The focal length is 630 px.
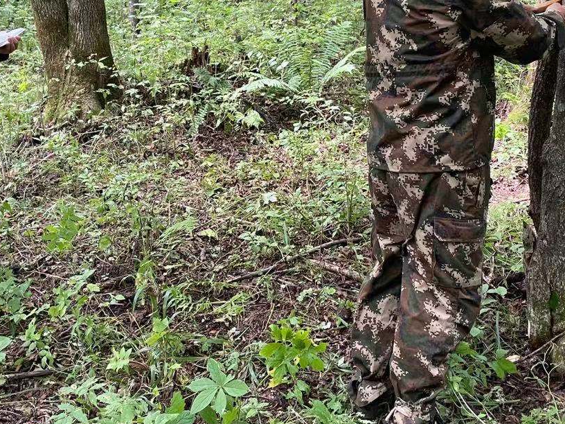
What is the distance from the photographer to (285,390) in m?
3.34

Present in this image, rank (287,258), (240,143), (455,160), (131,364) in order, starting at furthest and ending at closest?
(240,143) > (287,258) > (131,364) > (455,160)

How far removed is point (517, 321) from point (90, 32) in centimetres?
536

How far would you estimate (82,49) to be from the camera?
22.4 ft

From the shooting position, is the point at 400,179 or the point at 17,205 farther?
the point at 17,205

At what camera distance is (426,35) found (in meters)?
2.61

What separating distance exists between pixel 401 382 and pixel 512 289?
123 centimetres

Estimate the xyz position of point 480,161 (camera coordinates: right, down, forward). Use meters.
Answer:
(0.87, -0.22, 2.75)

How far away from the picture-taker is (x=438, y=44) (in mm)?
2606

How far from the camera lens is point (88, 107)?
6.66 metres

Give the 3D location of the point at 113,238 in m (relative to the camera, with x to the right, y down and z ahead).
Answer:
(-1.20, 0.18, 4.61)

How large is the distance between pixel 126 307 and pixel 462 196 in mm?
2307

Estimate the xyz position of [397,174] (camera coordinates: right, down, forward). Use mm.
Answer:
(514, -168, 2819)

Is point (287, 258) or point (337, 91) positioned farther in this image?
point (337, 91)

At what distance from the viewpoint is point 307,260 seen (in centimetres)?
430

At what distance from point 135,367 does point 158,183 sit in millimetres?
2188

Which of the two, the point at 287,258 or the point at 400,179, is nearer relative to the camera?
the point at 400,179

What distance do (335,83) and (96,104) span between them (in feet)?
8.71

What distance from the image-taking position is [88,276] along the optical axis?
4.07m

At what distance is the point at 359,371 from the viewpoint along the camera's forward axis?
3.20 metres

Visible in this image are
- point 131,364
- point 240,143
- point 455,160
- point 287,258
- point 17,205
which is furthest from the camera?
point 240,143

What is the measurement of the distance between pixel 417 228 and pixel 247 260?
1.74 meters

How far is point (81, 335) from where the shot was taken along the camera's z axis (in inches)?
148
